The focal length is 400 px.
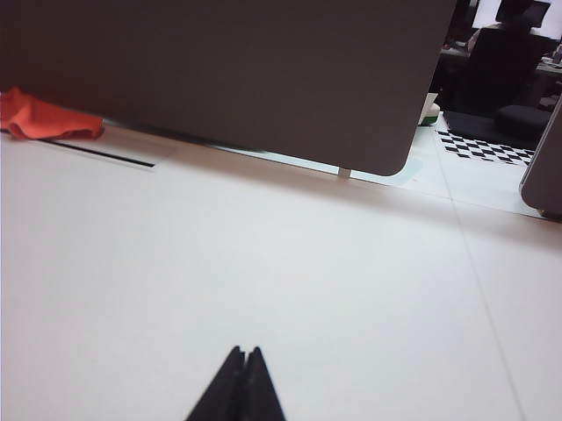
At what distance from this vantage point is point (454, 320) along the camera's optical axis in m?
0.447

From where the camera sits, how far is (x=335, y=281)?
1.576 feet

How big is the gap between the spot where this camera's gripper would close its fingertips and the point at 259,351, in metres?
0.284

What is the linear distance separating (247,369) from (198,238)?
212 millimetres

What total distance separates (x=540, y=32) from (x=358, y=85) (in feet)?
9.800

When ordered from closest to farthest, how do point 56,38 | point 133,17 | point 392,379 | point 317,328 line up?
1. point 392,379
2. point 317,328
3. point 133,17
4. point 56,38

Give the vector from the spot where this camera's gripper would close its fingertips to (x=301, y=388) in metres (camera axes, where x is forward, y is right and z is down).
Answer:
(0.248, 0.022, 0.117)

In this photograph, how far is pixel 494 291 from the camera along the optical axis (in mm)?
507

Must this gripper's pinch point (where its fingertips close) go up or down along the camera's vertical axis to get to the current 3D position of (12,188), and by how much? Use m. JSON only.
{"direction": "up", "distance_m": 0.067}

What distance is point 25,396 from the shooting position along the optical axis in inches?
11.97

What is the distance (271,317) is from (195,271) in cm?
10.9

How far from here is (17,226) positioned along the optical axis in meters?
0.487

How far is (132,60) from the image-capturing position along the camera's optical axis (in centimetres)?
72.5

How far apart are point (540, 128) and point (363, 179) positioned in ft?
2.112

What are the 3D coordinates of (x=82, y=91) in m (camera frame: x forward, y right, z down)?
(0.782, -0.397, -0.230)

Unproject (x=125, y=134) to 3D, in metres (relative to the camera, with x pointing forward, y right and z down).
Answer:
(0.790, -0.317, -0.147)

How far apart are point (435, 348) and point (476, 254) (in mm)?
224

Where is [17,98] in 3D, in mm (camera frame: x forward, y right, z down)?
(774, -520, -214)

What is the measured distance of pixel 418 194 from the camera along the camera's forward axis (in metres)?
0.734

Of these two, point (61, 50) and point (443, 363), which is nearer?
point (443, 363)

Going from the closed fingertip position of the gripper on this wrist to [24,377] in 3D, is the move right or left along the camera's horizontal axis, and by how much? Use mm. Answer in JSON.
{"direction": "left", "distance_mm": 200}

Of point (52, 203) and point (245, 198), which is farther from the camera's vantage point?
point (245, 198)

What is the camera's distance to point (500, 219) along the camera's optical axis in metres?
0.689

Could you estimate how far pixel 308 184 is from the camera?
27.86 inches

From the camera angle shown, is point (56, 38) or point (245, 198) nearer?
point (245, 198)

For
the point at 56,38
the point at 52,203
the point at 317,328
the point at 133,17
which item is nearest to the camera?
the point at 317,328

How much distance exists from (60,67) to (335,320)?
2.329ft
